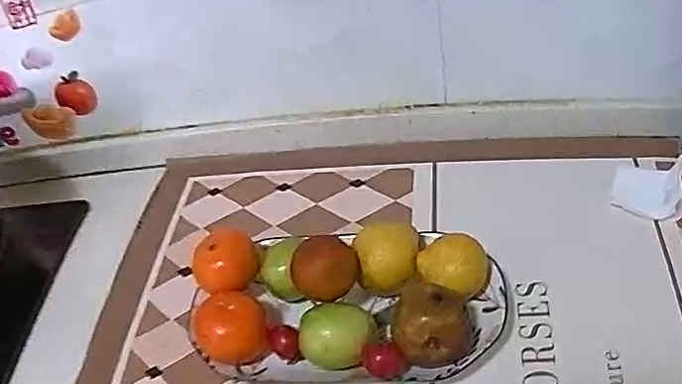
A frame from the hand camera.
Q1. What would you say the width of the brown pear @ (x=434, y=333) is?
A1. about 0.060 m

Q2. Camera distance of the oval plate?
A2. about 0.508 m

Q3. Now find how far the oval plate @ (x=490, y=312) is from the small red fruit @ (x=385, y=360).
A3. about 0.105 m

